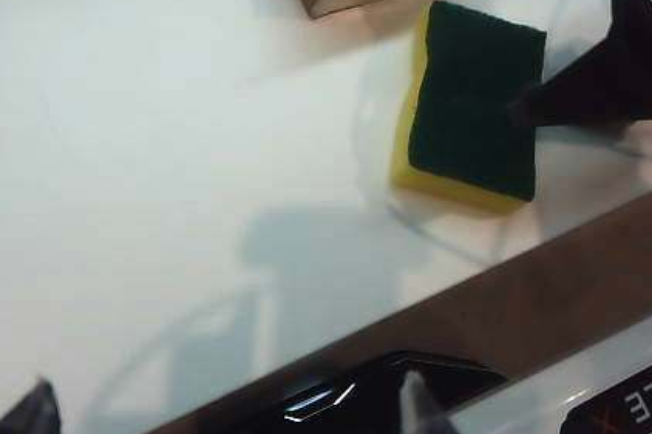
Right now, the sponge at pixel (470, 110) is 29.8 cm from the gripper tips.
